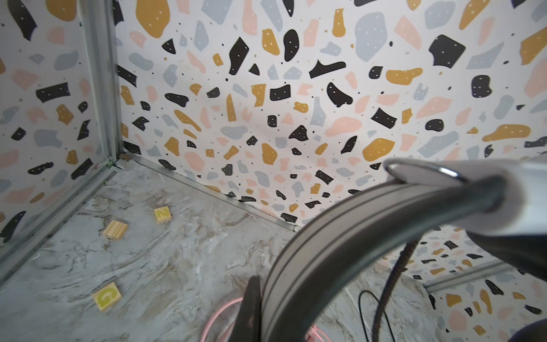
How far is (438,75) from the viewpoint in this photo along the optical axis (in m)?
0.336

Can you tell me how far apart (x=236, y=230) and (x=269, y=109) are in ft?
1.001

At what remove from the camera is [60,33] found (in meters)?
0.296

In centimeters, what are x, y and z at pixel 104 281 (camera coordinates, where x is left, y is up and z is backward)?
(29.7, -17.0, -34.3)

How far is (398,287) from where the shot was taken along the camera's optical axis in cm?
68.5

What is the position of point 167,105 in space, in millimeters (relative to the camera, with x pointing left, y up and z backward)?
(229, 156, -428)

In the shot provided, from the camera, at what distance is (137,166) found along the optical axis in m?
0.502

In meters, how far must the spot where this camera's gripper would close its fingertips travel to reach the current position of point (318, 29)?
0.364

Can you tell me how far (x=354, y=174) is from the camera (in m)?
0.495

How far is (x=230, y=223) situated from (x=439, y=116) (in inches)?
20.54

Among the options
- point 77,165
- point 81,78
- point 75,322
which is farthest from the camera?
point 77,165

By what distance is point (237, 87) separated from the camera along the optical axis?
0.385m

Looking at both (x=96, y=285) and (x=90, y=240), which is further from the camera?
(x=90, y=240)

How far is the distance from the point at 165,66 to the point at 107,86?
0.126m

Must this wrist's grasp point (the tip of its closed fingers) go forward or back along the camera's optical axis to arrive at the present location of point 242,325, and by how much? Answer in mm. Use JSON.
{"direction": "back", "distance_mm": 26}

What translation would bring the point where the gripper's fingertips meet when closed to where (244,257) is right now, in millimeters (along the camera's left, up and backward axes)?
(63, -134, -395)

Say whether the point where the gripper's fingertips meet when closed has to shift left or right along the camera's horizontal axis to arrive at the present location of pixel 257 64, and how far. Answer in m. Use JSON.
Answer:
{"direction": "left", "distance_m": 0.023}

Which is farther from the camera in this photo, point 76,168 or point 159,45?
point 76,168

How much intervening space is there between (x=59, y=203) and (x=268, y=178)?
0.463 m

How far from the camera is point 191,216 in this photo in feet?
1.605

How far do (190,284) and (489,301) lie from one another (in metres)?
0.936

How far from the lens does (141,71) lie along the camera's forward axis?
0.386 m

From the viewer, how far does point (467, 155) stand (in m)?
0.423

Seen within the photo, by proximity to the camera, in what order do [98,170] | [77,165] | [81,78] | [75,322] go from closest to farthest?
[75,322], [81,78], [77,165], [98,170]

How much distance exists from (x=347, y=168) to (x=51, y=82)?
0.591m

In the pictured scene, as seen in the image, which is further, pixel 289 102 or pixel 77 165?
pixel 77 165

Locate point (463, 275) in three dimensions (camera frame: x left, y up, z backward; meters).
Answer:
(-0.705, -0.323, -0.695)
